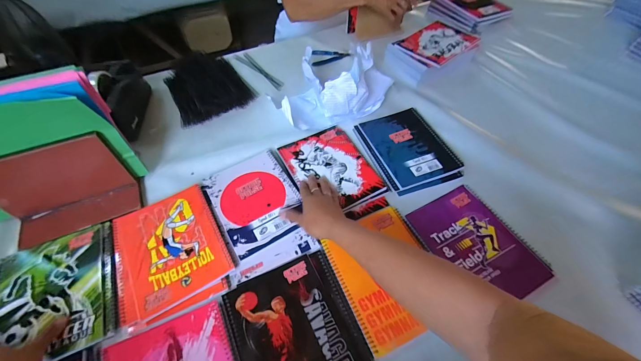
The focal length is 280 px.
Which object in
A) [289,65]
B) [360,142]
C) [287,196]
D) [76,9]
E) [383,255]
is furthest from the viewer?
[76,9]

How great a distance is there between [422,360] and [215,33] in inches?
87.98

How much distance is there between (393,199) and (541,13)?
1.28 m

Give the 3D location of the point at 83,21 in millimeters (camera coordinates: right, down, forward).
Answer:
(-1271, -848, 1484)

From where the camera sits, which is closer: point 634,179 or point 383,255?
point 383,255

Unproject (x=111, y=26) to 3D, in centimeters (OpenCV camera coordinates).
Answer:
(-120.5, -88.9, 160.0)

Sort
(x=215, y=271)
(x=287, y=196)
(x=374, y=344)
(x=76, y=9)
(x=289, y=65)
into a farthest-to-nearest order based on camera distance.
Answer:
(x=76, y=9) > (x=289, y=65) > (x=287, y=196) > (x=215, y=271) > (x=374, y=344)

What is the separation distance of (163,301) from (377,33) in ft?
3.07

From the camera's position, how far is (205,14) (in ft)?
6.29

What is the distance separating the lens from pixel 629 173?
57.3 cm

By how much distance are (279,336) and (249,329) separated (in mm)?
43

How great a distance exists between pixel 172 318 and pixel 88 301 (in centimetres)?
13.5

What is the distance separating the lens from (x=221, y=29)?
2011 mm

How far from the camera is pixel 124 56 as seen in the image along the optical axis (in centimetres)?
171.8

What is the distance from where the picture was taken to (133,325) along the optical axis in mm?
401

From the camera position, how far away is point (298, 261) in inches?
18.04

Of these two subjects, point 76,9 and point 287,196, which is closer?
point 287,196

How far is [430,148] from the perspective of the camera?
59.7cm

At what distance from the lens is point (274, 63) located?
80.3cm

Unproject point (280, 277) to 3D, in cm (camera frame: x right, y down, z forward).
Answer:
(-6.4, 15.5, 44.4)

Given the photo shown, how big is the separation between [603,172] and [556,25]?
2.888 ft

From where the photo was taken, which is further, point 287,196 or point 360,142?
point 360,142

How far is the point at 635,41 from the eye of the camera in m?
0.80
